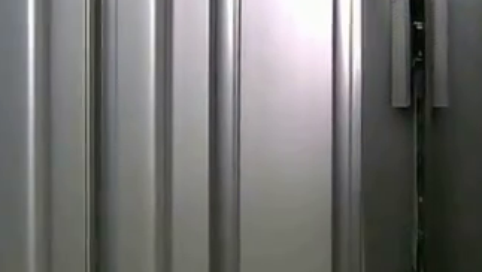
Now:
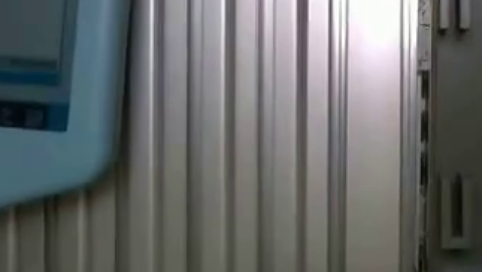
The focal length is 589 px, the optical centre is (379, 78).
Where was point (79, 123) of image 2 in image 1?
out of view
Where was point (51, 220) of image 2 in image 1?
out of view
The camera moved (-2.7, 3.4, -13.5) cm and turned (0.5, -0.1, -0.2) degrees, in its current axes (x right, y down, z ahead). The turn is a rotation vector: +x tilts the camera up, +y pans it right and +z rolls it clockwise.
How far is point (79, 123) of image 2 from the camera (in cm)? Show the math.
Match in image 1: out of view, so can't triangulate
Depth by eye: about 28.8 cm
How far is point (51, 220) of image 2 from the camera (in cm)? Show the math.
Match in image 1: out of view, so can't triangulate
Depth by eye: about 32.8 cm
